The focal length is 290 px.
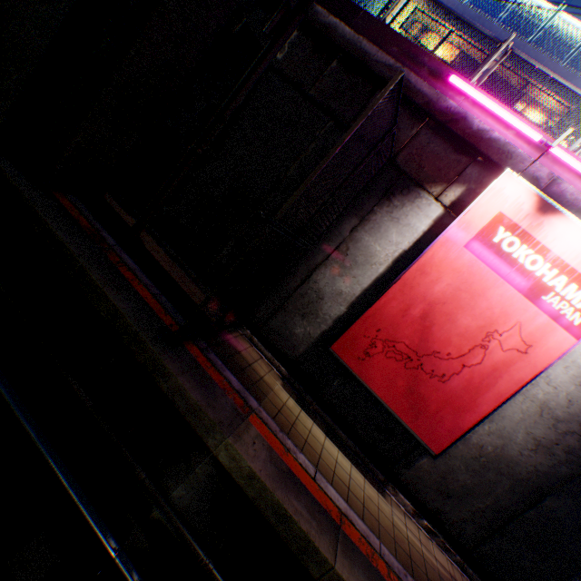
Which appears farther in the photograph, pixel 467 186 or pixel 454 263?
pixel 467 186

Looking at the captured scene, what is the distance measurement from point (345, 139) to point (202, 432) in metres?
4.36

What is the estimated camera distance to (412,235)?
587 cm

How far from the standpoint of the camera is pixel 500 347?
4895mm

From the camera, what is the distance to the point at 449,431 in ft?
16.8

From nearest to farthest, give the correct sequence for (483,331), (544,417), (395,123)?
(395,123)
(483,331)
(544,417)

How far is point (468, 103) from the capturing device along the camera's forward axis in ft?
19.2

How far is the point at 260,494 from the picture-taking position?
383 cm

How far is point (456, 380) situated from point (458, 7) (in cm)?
2375

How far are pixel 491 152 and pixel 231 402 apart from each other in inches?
249

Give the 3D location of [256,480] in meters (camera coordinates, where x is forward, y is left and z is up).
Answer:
(3.84, 0.45, -2.51)

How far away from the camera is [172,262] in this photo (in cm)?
696

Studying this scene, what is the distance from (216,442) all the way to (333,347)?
2.67 metres

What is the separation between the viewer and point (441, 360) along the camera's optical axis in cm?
514

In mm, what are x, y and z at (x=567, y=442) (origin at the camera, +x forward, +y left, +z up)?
(5219, -4982, -2732)

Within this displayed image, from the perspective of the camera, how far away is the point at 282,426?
16.5ft

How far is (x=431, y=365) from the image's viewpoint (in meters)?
5.18

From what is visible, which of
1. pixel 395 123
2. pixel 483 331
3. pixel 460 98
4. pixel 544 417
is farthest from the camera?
pixel 460 98

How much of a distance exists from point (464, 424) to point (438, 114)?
18.7 ft

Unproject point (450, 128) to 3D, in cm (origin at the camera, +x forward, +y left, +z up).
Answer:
(549, -303, 306)

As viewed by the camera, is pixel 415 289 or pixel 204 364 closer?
pixel 204 364

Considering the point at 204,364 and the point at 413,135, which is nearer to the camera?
the point at 204,364

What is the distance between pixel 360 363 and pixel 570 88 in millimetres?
6926
